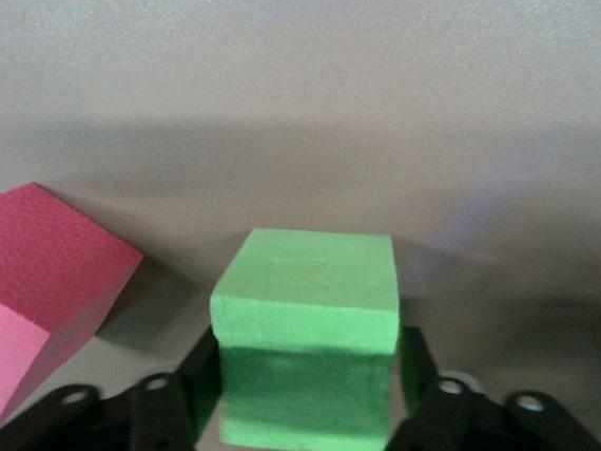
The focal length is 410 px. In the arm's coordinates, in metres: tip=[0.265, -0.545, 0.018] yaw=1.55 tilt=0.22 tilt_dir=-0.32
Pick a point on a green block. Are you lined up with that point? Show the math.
Green block: at (306, 336)
Spot straight below the gripper: (315, 356)
Offset right in the picture ≈ 0.001 m
Offset up in the picture ≈ 0.029 m
Picture right, in the arm's axes = (cos(yaw), sin(yaw)) = (cos(1.55), sin(1.55)) = (0.021, 1.000)
Picture up, in the arm's axes = (-sin(yaw), cos(yaw)) = (-1.000, 0.021)
Move = offset right · picture right + offset up · picture up = 0.001 · (0.021, 1.000) + 0.029 · (-1.000, 0.021) = (-0.029, 0.002) m
New position = tip + move = (0.265, -0.545) + (-0.029, 0.002) = (0.236, -0.543) m
Distance to move = √((-0.029)² + 0.002²) = 0.029 m
Lined up (within 0.02 m)? 0.029 ≥ 0.02, so no
